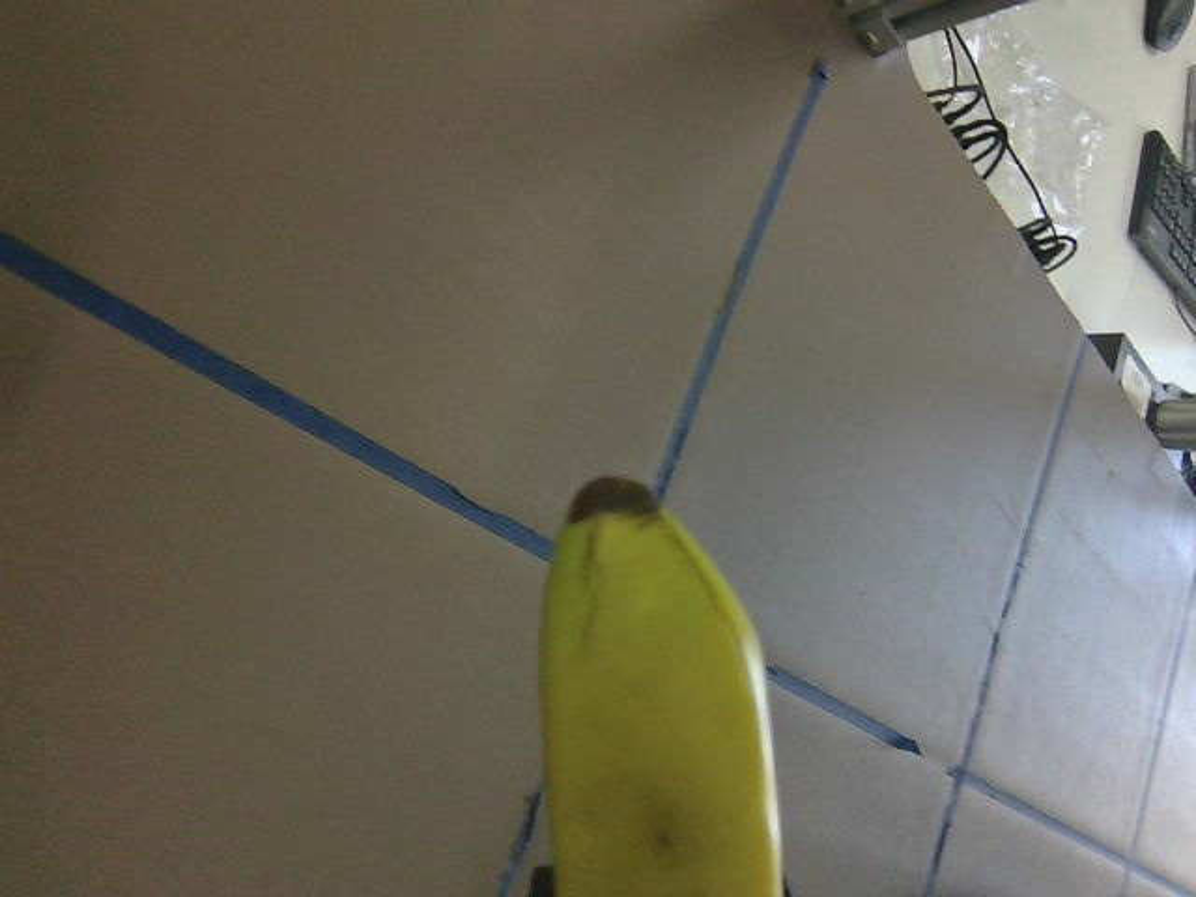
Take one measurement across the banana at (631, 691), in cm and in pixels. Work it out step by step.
True size ≈ 3.5 cm
Endpoints: (542, 698), (764, 682)
Size in pixels = √((764 - 542)² + (698 - 682)²) = 223 px
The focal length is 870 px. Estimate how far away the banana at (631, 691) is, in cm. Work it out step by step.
Depth = focal length × true size / size in pixels = 870 × 3.5 / 223 = 13.7 cm
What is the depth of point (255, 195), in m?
0.325
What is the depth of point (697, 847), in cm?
12.2
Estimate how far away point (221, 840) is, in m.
0.332
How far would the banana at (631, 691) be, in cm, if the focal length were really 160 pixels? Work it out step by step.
Depth = focal length × true size / size in pixels = 160 × 3.5 / 223 = 2.5 cm
